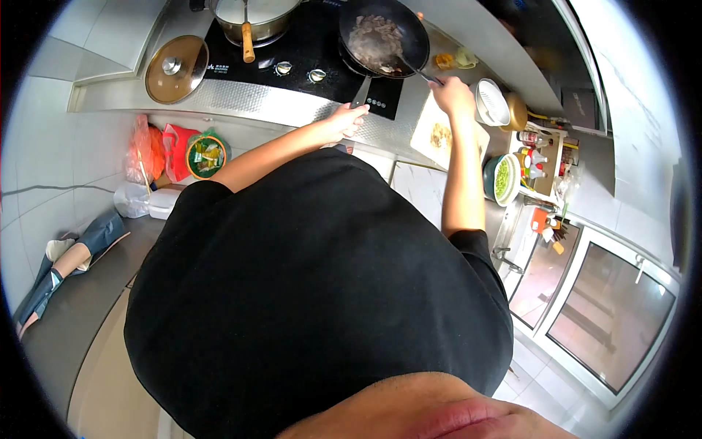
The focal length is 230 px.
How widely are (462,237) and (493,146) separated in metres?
0.862

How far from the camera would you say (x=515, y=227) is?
3.641 ft

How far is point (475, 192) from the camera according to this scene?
37.7 cm

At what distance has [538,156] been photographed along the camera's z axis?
87.9 centimetres

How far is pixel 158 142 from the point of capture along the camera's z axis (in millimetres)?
857

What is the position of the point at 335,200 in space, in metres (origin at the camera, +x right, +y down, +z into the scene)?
(-0.010, -0.020, 0.307)

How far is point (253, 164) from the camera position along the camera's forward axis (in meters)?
0.362

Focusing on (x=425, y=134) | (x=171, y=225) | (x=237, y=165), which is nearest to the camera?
(x=171, y=225)

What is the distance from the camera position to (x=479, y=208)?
38.3 centimetres

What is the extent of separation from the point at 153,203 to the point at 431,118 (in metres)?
1.469

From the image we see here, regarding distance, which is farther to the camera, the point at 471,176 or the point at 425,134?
the point at 425,134

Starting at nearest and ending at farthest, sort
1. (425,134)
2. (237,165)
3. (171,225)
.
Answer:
(171,225) → (237,165) → (425,134)

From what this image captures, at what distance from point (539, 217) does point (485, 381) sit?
4.285ft

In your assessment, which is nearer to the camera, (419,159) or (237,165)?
(237,165)

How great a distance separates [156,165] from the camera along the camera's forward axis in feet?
2.997

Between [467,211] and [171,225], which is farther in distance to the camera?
[467,211]

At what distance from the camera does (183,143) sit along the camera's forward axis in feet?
3.042

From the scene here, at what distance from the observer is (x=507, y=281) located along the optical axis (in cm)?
111.5

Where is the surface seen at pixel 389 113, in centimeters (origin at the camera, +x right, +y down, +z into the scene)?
(16.4, -35.7, 72.3)

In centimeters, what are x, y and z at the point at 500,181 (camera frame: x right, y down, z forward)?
(80.5, -17.0, 93.6)

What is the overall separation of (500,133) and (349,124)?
906 mm

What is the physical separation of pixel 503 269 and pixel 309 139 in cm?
136.4

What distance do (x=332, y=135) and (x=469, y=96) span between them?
0.315 m
